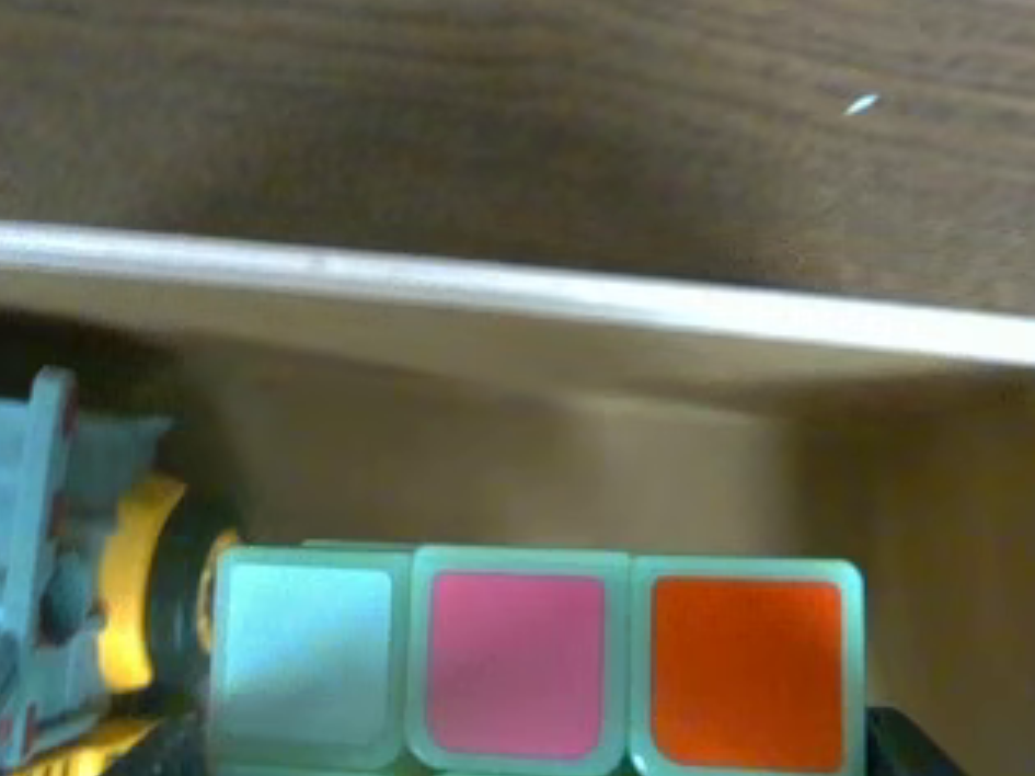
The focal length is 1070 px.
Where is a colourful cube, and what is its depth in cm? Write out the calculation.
Pixel: (744, 623)
Endpoints: (632, 677), (862, 677)
Size in the image = 862 − 632 = 230 px
True size ≈ 1.8 cm
Distance from the camera = focal length × true size / size in the image = 1070 × 1.8 / 230 = 8.4 cm
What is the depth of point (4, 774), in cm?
14.7
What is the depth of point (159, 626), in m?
0.179
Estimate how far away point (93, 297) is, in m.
0.148
